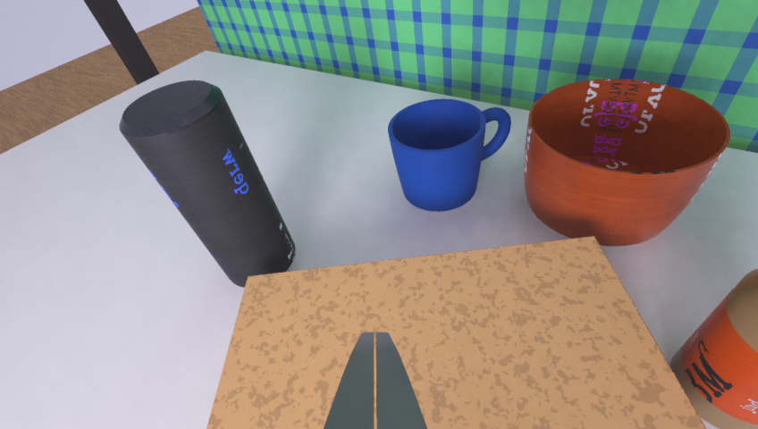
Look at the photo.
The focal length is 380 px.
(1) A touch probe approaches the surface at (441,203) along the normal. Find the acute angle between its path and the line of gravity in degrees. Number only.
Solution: 84
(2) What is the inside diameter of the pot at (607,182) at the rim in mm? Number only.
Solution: 105
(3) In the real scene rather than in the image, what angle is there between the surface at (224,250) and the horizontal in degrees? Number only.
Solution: 90
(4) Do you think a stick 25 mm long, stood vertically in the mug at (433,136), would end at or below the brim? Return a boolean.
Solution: true
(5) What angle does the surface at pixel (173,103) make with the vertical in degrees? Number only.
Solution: 90
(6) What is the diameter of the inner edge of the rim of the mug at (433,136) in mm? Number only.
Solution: 65
